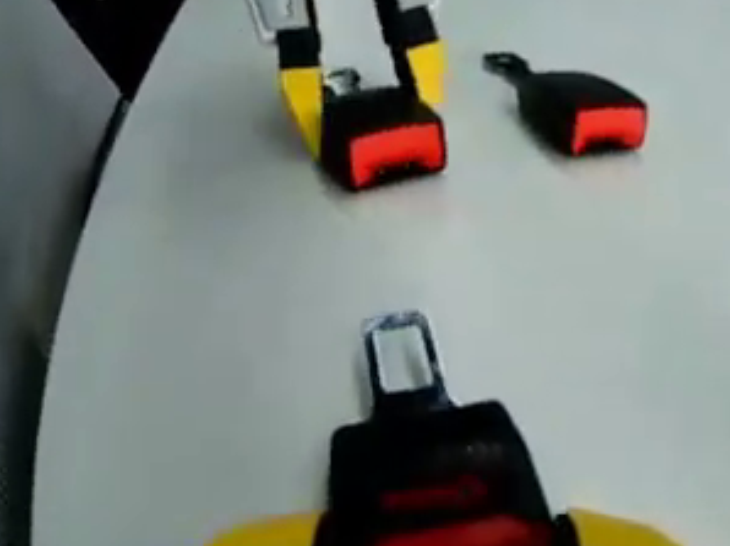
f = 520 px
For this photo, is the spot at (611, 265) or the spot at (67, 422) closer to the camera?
The spot at (67, 422).
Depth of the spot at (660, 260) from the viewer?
18.6 cm.
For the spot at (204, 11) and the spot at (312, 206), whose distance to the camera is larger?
The spot at (204, 11).
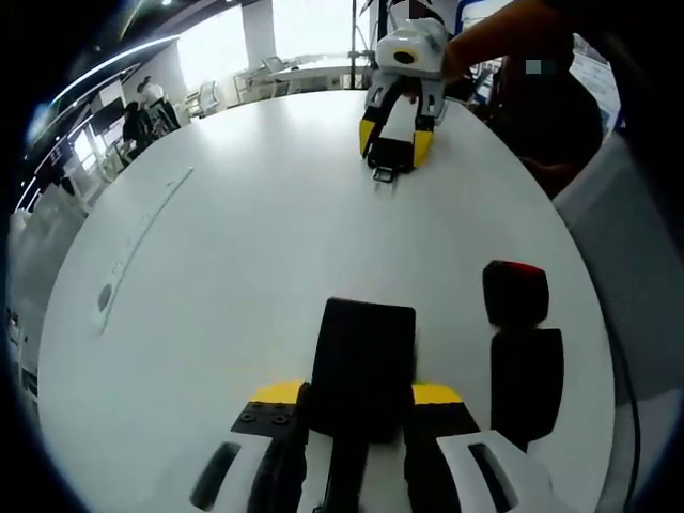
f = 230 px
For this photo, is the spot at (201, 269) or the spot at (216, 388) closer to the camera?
The spot at (216, 388).
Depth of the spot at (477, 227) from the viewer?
19.3 cm.
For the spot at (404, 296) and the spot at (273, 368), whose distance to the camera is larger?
The spot at (404, 296).
